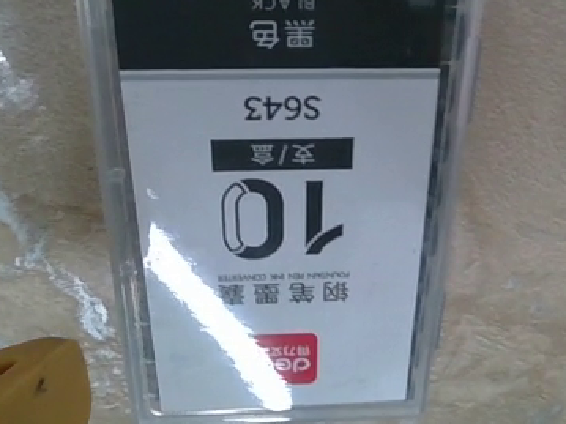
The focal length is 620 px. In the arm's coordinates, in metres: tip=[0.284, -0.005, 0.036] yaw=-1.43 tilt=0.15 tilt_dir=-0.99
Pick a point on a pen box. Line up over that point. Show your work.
Pen box: at (283, 175)
Spot straight below the gripper: (326, 312)
Error right in the image ≈ -0.006 m
Error up in the image ≈ 0.026 m
Image right, in the arm's axes = (cos(yaw), sin(yaw)) = (cos(-1.43), sin(-1.43)) = (0.140, -0.990)
Image up, in the arm's axes = (-sin(yaw), cos(yaw)) = (0.990, 0.140)
Move = error right × image right + error up × image up = -0.006 × (0.140, -0.990) + 0.026 × (0.990, 0.140) = (0.025, 0.010) m
New position = tip + move = (0.284, -0.005) + (0.025, 0.010) = (0.309, 0.005) m
Length of the move = √(0.025² + 0.010²) = 0.027 m
Lined up before moving (within 0.02 m)? 0.027 ≥ 0.02, so no
